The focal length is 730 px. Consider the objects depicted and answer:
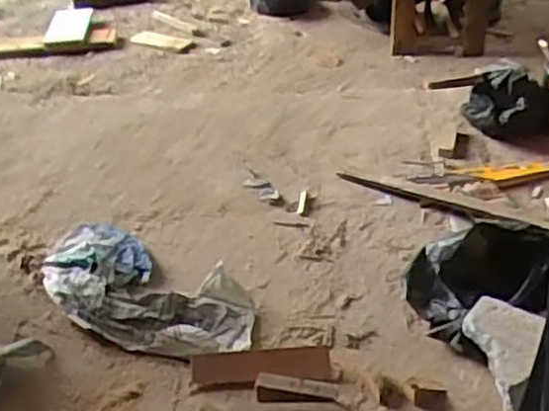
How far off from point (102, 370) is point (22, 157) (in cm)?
57.4

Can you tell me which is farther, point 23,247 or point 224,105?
point 224,105

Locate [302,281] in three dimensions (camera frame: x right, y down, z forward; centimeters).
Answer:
(4.0, 11.0, 105.7)

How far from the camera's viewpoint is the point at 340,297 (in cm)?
102.4

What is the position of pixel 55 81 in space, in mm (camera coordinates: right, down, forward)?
(-511, -290, 1690)

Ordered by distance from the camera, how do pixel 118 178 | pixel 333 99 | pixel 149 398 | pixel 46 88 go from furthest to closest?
pixel 46 88 > pixel 333 99 > pixel 118 178 > pixel 149 398

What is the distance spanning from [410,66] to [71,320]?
1030mm

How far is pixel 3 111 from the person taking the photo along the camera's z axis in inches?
58.92

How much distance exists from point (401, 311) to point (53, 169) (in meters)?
0.690

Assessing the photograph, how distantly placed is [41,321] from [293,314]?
1.149 feet

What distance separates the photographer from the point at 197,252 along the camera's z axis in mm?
1108

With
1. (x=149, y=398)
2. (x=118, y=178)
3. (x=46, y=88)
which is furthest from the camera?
(x=46, y=88)

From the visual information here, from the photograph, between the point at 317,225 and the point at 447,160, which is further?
the point at 447,160

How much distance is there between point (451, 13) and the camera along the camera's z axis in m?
1.800

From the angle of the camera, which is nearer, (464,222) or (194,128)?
(464,222)

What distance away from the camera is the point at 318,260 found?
1.085 meters

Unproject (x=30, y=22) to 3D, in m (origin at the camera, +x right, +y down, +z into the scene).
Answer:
(-0.683, -0.513, 2.021)

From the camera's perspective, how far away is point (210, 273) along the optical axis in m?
1.010

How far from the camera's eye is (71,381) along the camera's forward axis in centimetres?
91.5

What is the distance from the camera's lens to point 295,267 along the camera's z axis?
1.080 meters

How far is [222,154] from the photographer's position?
135.3cm

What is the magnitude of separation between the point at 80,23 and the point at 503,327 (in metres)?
1.426

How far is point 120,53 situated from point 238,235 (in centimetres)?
81.7
